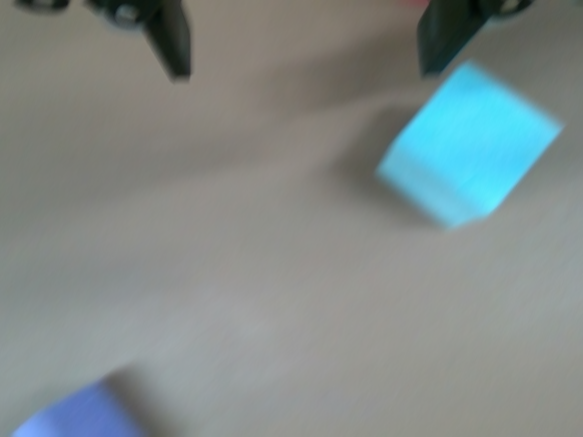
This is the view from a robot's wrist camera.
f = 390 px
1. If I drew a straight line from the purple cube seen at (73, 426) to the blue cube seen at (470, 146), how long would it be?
258 mm.
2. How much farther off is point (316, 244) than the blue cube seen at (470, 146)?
62 mm.
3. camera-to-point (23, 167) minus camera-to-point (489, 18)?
169 mm.
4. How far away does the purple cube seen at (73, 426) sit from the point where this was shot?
206 mm.
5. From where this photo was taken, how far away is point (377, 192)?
265 mm.
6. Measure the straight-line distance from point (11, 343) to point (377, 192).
275 mm.
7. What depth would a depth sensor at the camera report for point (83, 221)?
273 mm.
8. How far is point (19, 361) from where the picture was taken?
262 mm.
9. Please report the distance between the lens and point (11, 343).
264 mm.
